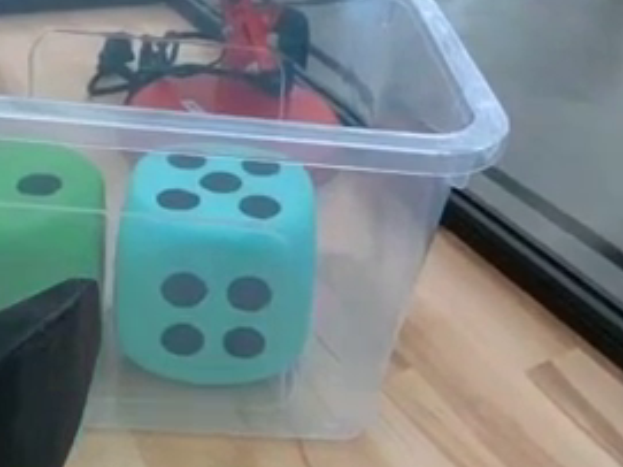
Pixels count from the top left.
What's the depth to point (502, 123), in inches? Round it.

9 inches

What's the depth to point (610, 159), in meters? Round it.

2.60 meters

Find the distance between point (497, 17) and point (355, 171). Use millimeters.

3897 millimeters

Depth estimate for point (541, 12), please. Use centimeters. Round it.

400 centimeters

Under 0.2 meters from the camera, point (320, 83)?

no

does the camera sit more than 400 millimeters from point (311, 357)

no

